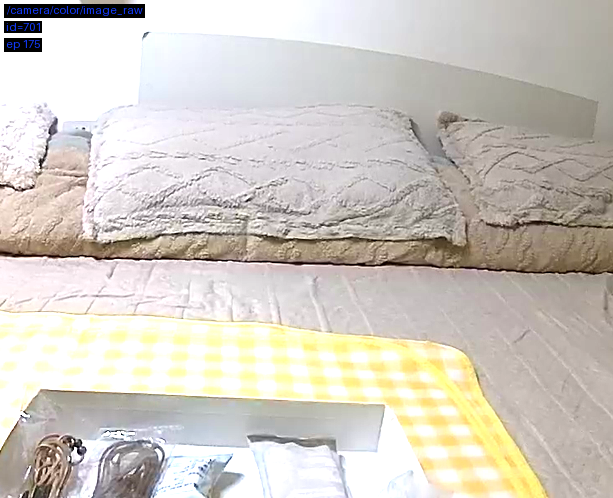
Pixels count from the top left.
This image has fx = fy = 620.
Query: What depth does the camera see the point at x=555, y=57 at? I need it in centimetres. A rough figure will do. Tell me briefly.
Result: It's 149 centimetres away.
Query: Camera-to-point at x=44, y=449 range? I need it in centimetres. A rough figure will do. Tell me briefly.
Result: The depth is 44 centimetres.
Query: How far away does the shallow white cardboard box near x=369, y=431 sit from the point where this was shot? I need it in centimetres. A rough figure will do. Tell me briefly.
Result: 54 centimetres, roughly.
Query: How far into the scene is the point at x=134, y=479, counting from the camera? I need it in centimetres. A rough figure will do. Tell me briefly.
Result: The depth is 44 centimetres.
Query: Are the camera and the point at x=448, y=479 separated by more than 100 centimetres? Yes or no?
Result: No.
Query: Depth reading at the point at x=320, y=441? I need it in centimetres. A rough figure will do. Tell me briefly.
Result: Its depth is about 53 centimetres.
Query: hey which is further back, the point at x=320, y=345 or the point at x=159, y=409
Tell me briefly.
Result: Looks like the point at x=320, y=345.
